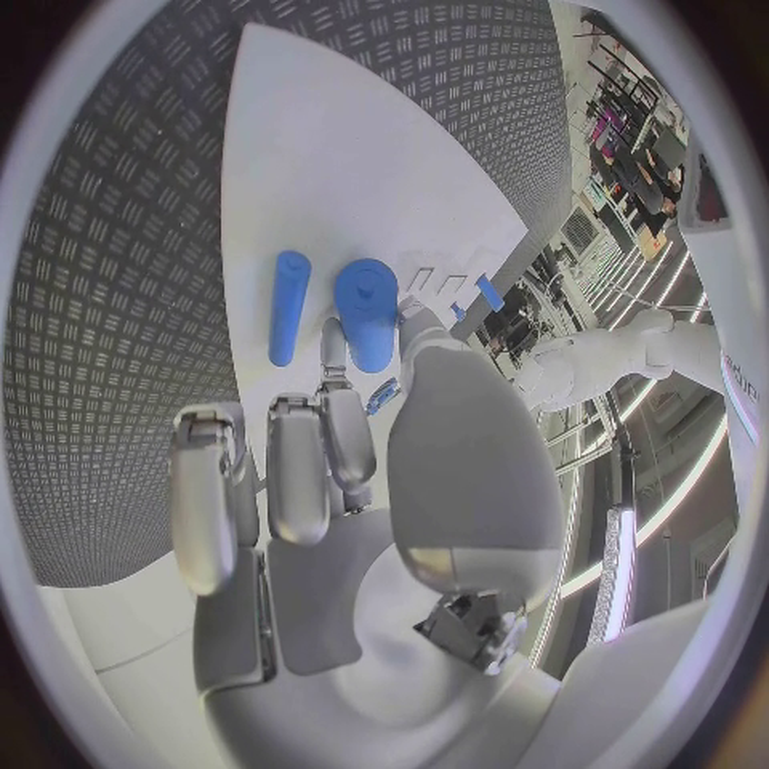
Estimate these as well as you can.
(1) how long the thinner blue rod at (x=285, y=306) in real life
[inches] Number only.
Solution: 2.0
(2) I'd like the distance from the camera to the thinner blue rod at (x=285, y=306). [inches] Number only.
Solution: 3.3
